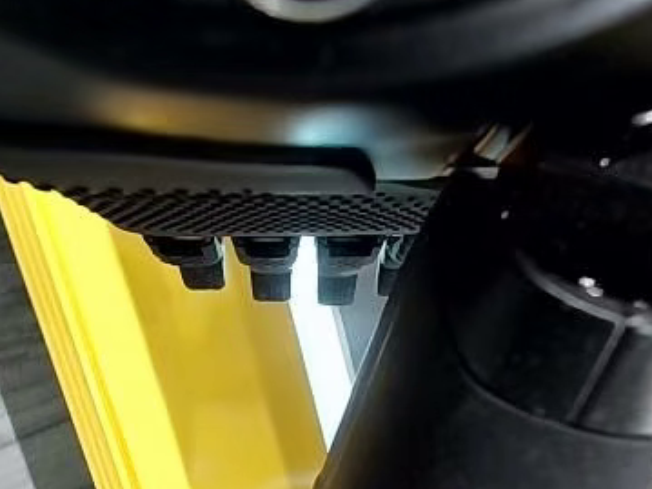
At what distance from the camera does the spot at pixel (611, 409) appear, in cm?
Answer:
Approx. 5.7 centimeters.
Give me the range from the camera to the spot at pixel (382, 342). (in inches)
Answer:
Approx. 2.7 inches.
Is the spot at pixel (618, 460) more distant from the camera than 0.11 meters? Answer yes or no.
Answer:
No.
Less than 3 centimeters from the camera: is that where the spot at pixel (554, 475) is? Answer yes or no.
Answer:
No.
